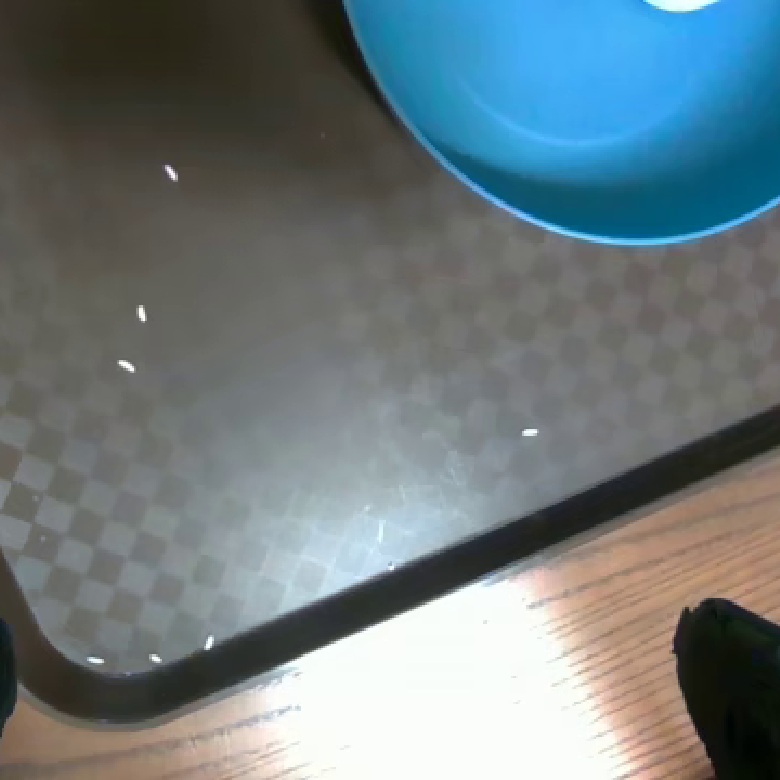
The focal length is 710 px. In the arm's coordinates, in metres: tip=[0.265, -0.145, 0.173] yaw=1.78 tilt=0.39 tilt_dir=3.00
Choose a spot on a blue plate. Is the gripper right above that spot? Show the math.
Blue plate: at (635, 120)
Going straight down, the gripper lands at: (272, 437)
Gap right in the image ≈ 0.142 m
Gap up in the image ≈ 0.125 m
Image right, in the arm's axes = (cos(yaw), sin(yaw)) = (cos(1.78), sin(1.78)) = (-0.208, 0.978)
Image up, in the arm's axes = (-sin(yaw), cos(yaw)) = (-0.978, -0.208)
Move = gap right × image right + gap up × image up = 0.142 × (-0.208, 0.978) + 0.125 × (-0.978, -0.208) = (-0.152, 0.113) m
Goal = tip + move = (0.265, -0.145) + (-0.152, 0.113) = (0.113, -0.032) m
Distance to move = √((-0.152)² + 0.113²) = 0.189 m
Lined up (within 0.02 m)? 0.189 ≥ 0.02, so no
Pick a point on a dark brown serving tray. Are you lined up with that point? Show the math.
Dark brown serving tray: at (265, 391)
Going straight down, the gripper lands at: (272, 437)
Gap right in the image ≈ -0.003 m
Gap up in the image ≈ 0.018 m
Image right, in the arm's axes = (cos(yaw), sin(yaw)) = (cos(1.78), sin(1.78)) = (-0.208, 0.978)
Image up, in the arm's axes = (-sin(yaw), cos(yaw)) = (-0.978, -0.208)
Move = gap right × image right + gap up × image up = -0.003 × (-0.208, 0.978) + 0.018 × (-0.978, -0.208) = (-0.017, -0.007) m
Goal = tip + move = (0.265, -0.145) + (-0.017, -0.007) = (0.248, -0.152) m
Distance to move = √((-0.017)² + (-0.007)²) = 0.018 m
Lined up (within 0.02 m)? 0.018 < 0.02, so yes
